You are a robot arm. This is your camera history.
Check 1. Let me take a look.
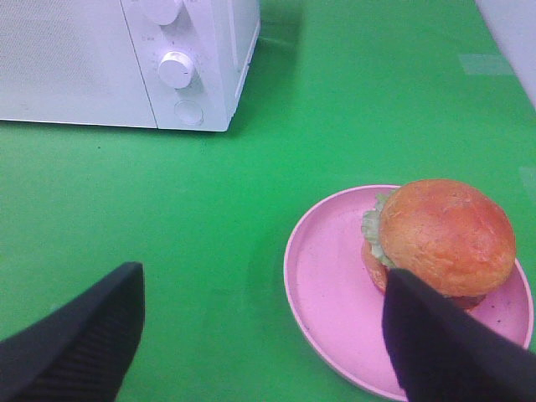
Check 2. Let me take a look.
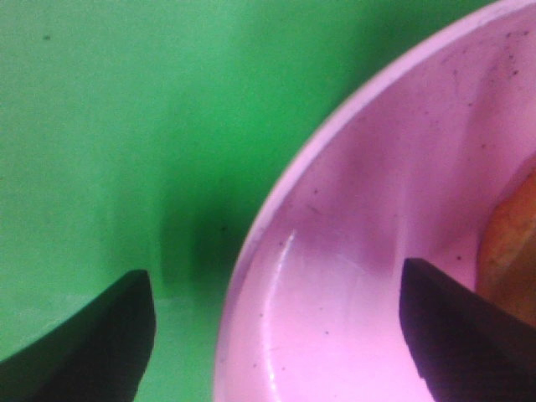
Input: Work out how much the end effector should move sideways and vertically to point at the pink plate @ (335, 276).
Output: Right 2.0 centimeters; up 0.1 centimeters
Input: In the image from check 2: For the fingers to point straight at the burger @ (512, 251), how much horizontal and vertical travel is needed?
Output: Right 7.0 centimeters; up 1.1 centimeters
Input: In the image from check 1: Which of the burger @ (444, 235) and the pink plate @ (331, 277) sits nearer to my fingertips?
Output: The burger
